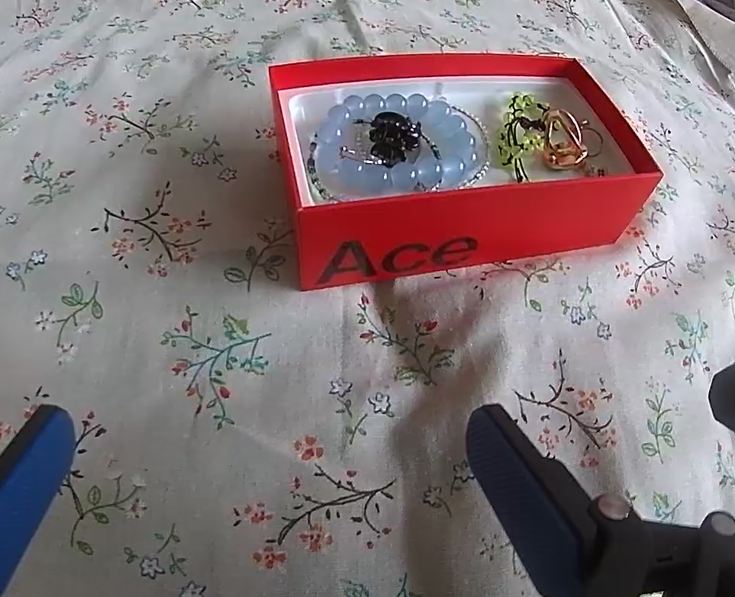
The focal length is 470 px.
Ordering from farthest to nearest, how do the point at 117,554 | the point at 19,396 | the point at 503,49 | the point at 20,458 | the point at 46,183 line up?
the point at 503,49 → the point at 46,183 → the point at 19,396 → the point at 117,554 → the point at 20,458

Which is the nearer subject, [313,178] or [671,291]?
[313,178]

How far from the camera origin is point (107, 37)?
0.298 meters

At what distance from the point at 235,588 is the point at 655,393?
206 millimetres

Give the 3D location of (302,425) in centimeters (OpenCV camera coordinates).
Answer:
(-2.4, 5.0, 18.0)

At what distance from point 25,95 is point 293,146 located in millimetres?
226

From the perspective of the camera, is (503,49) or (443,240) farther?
(503,49)

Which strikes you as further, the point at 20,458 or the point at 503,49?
the point at 503,49

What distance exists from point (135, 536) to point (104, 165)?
0.632ft

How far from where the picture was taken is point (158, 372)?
17.9cm

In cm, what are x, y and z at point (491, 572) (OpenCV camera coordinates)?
(5.2, 10.2, 15.3)

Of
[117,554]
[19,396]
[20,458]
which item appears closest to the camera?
[20,458]

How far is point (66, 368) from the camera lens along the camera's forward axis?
6.74 inches

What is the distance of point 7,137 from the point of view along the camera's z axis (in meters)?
0.223

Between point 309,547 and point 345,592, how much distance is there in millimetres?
22

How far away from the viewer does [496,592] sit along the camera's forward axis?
149mm

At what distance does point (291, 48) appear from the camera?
0.921ft

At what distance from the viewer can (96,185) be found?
21.1 centimetres

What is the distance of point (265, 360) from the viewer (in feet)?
0.624

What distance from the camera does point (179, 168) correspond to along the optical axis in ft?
0.733

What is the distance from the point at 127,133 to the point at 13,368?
0.501 feet

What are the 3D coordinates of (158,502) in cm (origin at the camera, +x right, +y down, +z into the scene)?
(-7.5, 7.8, 15.2)

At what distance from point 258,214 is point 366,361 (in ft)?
0.296
